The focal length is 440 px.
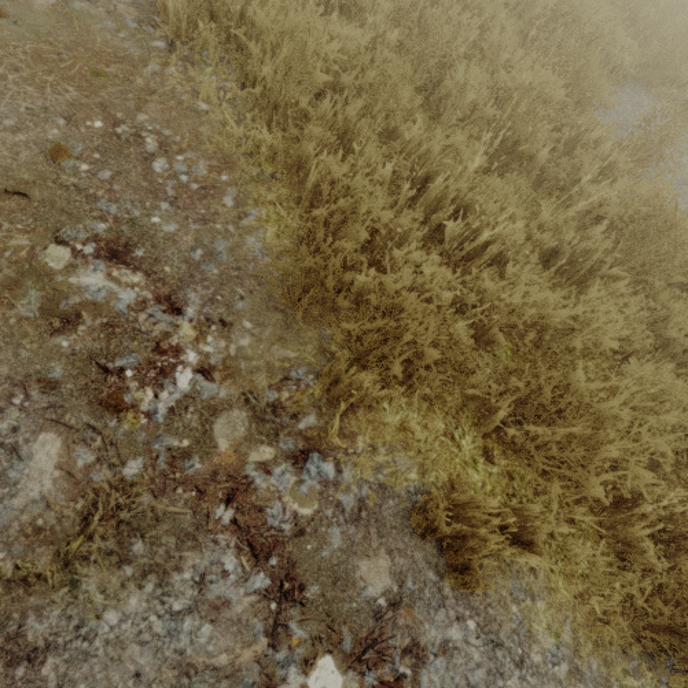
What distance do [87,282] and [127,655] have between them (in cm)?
159

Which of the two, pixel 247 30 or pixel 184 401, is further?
pixel 247 30

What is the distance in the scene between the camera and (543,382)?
8.19 feet

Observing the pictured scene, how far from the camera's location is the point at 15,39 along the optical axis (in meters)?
2.48

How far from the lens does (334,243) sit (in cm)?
252

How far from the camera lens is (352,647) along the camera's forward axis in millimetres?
1874

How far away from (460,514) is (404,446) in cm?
43

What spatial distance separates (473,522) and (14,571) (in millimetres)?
1890

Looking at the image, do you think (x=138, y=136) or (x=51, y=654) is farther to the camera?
(x=138, y=136)

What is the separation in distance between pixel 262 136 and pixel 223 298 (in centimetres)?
117

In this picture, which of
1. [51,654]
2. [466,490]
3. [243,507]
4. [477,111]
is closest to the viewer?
[51,654]

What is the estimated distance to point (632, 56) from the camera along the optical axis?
6102 mm

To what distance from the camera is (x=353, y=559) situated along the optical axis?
6.67 ft

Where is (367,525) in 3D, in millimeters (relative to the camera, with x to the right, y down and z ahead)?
(106, 874, 2131)

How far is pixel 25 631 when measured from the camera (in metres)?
1.45

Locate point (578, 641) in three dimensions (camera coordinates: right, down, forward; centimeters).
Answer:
(120, 153, 235)

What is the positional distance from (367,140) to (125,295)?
6.11ft

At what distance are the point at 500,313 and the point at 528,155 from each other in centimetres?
188

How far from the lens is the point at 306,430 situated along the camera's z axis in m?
2.21

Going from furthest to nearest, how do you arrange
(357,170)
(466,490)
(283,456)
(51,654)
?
(357,170) → (466,490) → (283,456) → (51,654)

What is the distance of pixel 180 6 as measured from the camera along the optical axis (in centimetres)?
290

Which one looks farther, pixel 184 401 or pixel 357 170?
pixel 357 170

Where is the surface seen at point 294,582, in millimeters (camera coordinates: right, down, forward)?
(-218, 1030, 1882)
